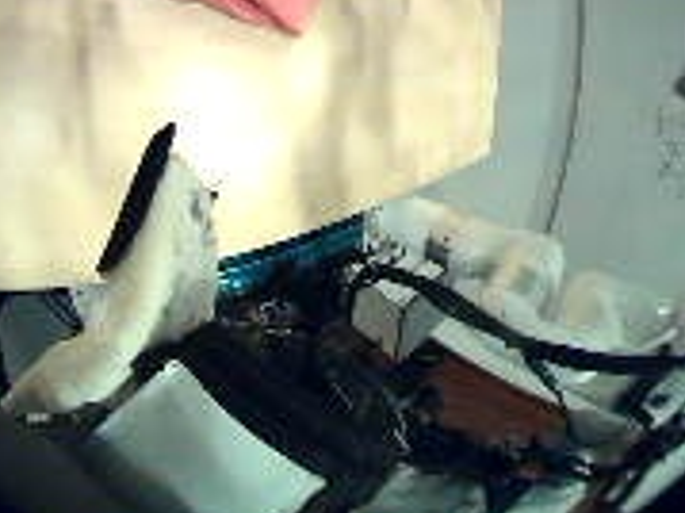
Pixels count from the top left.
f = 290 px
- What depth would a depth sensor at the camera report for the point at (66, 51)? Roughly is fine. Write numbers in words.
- Thirteen centimetres
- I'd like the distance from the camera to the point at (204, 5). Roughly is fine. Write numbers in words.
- Seventeen centimetres
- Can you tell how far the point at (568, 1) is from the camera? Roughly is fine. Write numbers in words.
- Fifty-seven centimetres
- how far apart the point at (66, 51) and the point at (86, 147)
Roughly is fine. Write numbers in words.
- Eight centimetres
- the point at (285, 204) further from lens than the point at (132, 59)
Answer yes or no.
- Yes
